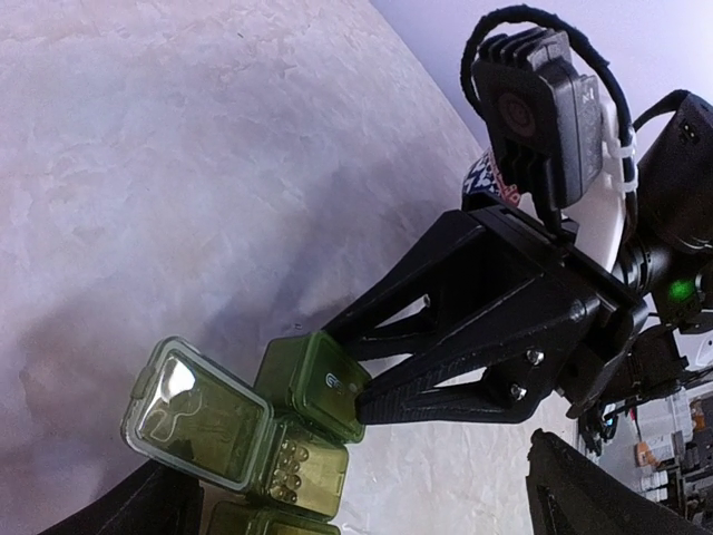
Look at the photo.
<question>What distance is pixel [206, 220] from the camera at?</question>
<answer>Approximately 6.0 inches</answer>
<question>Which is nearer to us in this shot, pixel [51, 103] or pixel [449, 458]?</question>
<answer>Pixel [51, 103]</answer>
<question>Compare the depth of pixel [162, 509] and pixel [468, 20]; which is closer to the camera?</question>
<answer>Pixel [162, 509]</answer>
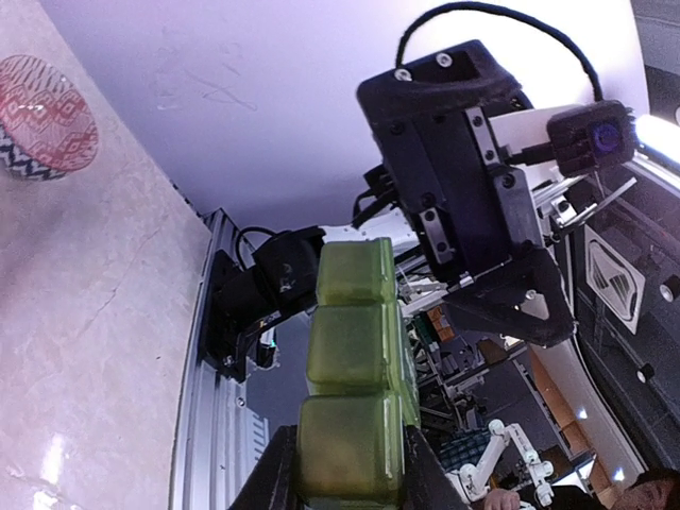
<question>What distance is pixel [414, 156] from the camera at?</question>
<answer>Approximately 7.0 inches</answer>
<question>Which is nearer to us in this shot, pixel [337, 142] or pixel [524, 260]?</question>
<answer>Pixel [524, 260]</answer>
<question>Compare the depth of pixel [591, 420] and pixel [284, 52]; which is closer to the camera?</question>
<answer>Pixel [284, 52]</answer>
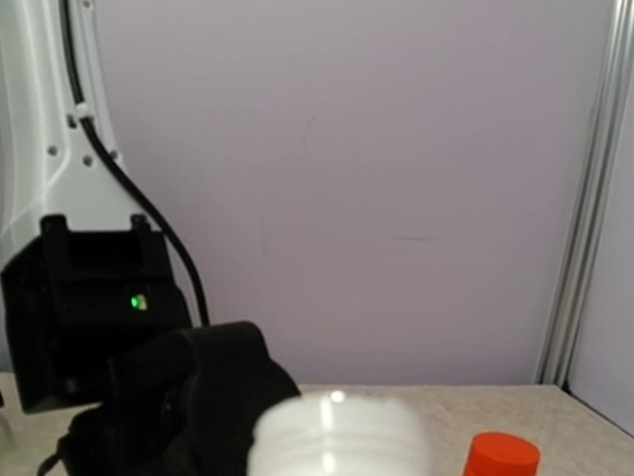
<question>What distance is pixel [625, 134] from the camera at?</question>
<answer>Approximately 37.5 inches</answer>
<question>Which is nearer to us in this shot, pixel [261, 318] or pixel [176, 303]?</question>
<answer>Pixel [176, 303]</answer>
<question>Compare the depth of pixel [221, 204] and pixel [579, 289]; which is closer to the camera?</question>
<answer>Pixel [221, 204]</answer>
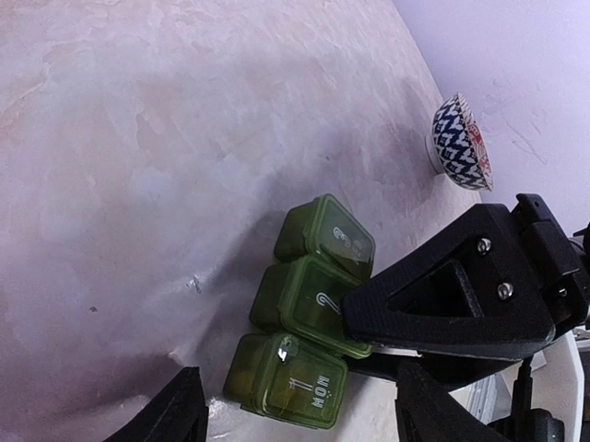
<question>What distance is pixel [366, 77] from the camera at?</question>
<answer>Approximately 10.3 inches</answer>
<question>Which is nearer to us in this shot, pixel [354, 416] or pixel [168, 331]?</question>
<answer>Pixel [168, 331]</answer>
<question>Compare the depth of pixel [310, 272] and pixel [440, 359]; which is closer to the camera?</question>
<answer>Pixel [310, 272]</answer>
